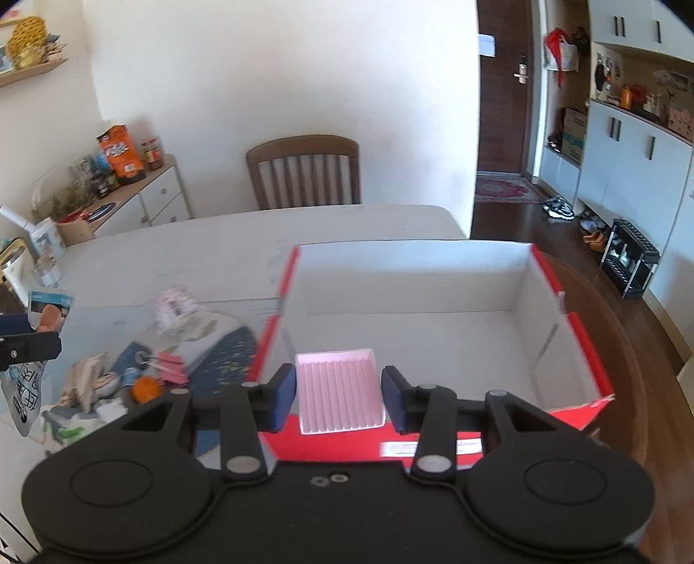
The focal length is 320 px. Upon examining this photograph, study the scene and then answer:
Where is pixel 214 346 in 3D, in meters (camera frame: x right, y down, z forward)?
(-0.159, 0.063, 0.383)

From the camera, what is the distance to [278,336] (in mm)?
270

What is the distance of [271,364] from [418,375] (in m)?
0.153

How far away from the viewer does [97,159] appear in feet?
3.201

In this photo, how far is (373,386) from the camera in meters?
0.131

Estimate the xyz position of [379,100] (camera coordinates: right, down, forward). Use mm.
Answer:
(143, -718, 1020)

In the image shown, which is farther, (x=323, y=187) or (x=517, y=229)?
(x=517, y=229)

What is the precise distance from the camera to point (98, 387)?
0.300 meters

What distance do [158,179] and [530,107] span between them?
2.879m

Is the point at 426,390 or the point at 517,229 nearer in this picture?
the point at 426,390

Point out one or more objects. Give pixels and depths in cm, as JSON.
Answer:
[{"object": "pink ribbed tray", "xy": [338, 391], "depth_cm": 13.0}, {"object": "orange ball", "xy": [145, 388], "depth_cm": 30.6}, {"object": "blue speckled mat", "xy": [226, 360], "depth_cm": 36.4}, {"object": "orange carton", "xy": [120, 154], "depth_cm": 94.2}]

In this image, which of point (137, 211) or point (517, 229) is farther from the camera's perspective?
point (517, 229)

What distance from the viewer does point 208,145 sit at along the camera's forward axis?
1.128m

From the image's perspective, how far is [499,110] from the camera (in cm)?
220.0

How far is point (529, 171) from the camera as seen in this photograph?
2.462 metres

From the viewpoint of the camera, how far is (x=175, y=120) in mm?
1046

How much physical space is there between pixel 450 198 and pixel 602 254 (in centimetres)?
136.0

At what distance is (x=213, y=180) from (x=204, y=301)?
3.211 ft
